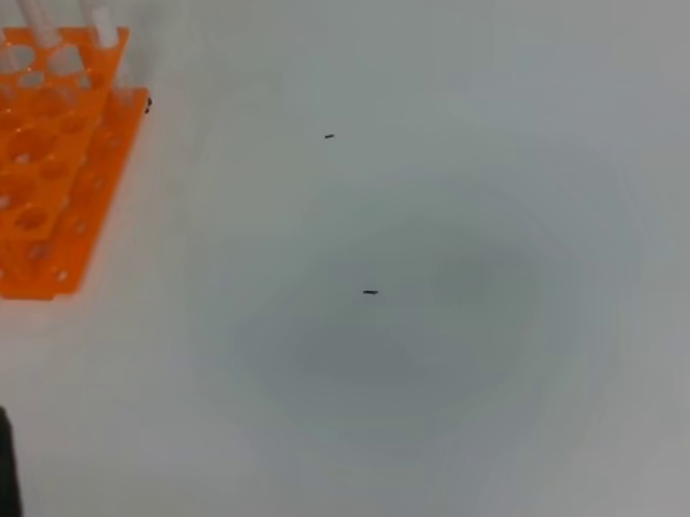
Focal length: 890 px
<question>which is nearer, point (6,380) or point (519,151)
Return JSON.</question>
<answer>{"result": "point (6,380)"}</answer>
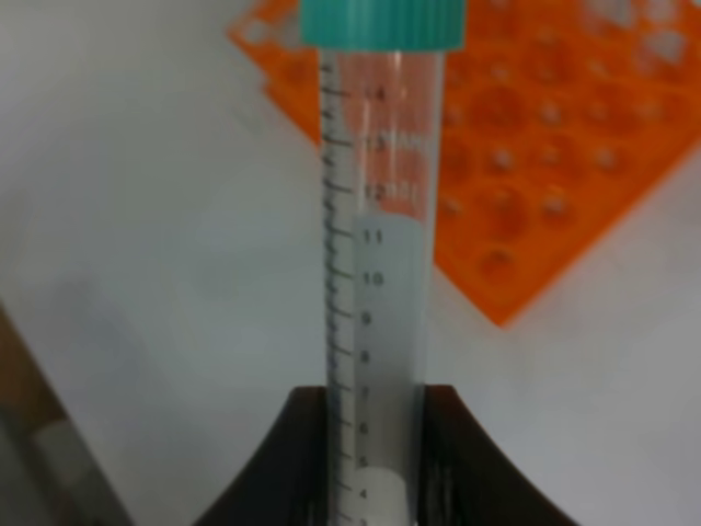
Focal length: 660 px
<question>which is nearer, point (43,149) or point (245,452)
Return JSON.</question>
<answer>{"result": "point (245,452)"}</answer>
